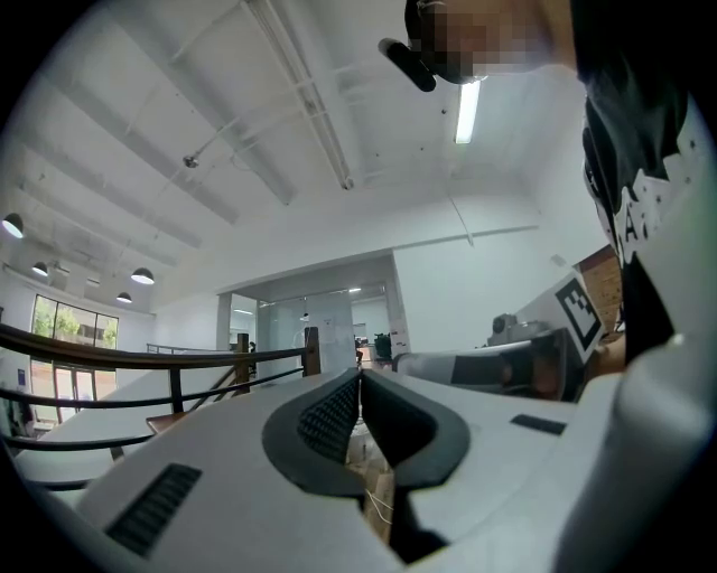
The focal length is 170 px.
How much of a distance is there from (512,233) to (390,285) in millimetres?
2767

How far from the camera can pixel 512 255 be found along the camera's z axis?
6.012ft

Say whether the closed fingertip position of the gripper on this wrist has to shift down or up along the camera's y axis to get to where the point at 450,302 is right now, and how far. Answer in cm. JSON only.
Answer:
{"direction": "down", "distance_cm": 13.9}

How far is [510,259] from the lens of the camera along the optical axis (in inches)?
72.20

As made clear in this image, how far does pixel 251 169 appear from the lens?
78.49 inches

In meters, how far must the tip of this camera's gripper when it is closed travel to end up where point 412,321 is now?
2.008

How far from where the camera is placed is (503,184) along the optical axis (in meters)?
2.057

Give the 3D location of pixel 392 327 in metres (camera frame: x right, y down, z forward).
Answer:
(0.684, 0.796, 3.250)

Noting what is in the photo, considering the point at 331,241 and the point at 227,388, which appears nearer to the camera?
the point at 227,388

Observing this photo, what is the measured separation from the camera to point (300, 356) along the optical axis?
191.0 cm

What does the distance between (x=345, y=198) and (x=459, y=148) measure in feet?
6.405

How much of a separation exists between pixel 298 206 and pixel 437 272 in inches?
101.60

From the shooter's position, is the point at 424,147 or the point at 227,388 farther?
the point at 424,147

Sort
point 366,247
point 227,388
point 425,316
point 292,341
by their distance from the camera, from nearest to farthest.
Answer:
point 227,388 → point 425,316 → point 366,247 → point 292,341

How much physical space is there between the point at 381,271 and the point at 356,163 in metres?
2.623

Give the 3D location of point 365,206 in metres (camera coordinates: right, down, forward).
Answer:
(0.122, -1.257, 2.484)

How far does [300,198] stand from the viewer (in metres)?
2.867

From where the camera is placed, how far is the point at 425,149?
2.069 metres

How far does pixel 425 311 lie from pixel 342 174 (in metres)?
2.318

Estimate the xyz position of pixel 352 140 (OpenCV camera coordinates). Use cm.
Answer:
(-7.5, -197.5, 185.5)

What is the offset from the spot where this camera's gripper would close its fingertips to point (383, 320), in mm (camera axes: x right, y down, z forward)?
(690, 860, 4401)

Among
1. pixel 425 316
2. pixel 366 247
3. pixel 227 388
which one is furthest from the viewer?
pixel 366 247

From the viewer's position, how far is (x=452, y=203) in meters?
2.173

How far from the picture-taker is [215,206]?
2.645 meters

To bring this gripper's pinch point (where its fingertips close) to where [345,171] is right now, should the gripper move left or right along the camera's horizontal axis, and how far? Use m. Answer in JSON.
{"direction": "left", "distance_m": 0.195}

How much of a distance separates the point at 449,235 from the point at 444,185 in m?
0.965

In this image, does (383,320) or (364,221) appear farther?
(383,320)
